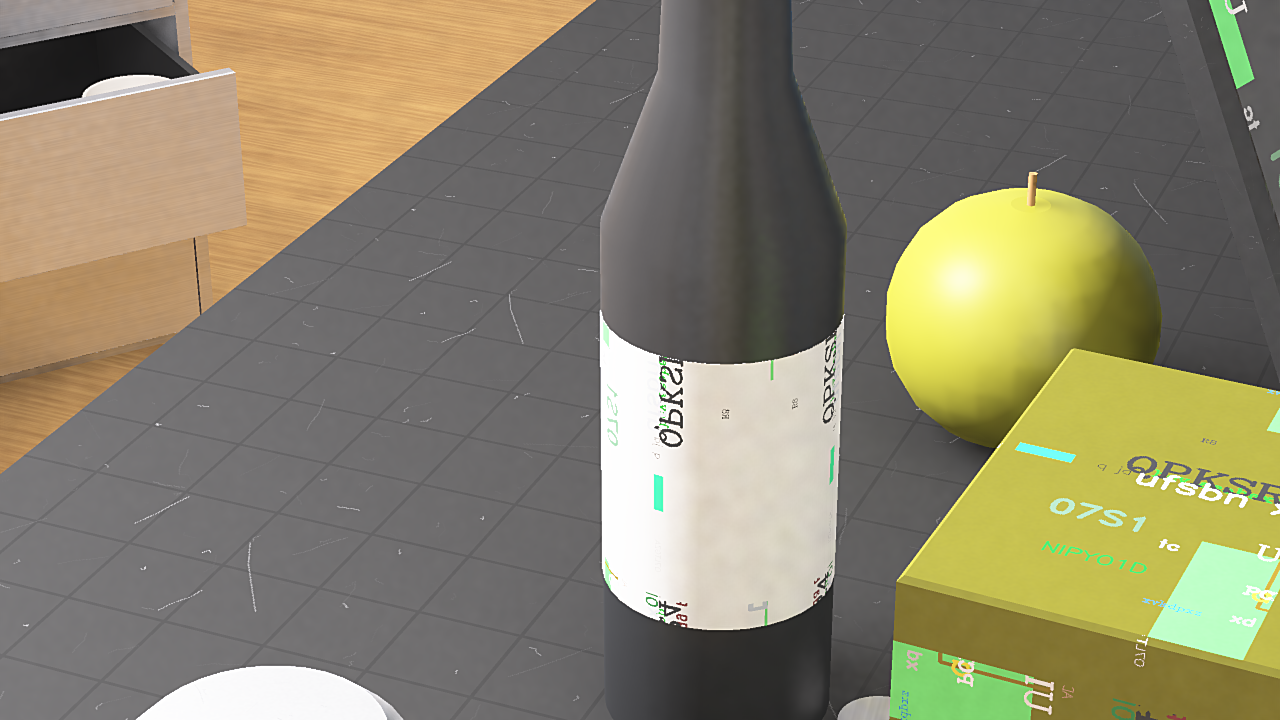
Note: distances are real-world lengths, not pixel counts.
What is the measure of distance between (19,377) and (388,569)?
1.671 m

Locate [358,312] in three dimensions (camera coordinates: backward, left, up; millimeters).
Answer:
(-911, 96, 16)

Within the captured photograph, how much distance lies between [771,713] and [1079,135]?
1.411ft

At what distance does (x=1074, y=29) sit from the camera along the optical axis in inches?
45.30

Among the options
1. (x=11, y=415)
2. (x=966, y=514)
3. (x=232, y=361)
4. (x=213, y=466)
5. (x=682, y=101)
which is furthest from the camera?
(x=11, y=415)

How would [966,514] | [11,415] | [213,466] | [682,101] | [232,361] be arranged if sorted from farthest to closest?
[11,415], [232,361], [213,466], [682,101], [966,514]

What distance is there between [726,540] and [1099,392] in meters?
0.260

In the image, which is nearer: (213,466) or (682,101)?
(682,101)

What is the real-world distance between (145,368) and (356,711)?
42.1cm

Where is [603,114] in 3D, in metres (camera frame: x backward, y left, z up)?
(-1.067, 0.015, 0.098)

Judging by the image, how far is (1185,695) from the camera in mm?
343

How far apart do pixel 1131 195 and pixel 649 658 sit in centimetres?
39.2

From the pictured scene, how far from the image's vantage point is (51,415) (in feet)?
7.570

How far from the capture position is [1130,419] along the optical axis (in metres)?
0.393

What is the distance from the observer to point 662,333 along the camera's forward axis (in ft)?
2.072

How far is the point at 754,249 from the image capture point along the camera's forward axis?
2.034ft

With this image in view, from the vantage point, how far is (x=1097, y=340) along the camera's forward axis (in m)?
0.783

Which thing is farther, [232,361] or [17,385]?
[17,385]

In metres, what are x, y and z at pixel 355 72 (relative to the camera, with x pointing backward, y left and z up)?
(-3.017, 0.322, 0.325)

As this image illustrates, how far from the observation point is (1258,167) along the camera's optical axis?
27.45 inches

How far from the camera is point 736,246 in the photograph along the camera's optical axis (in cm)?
61.9

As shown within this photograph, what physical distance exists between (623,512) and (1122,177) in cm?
40.8
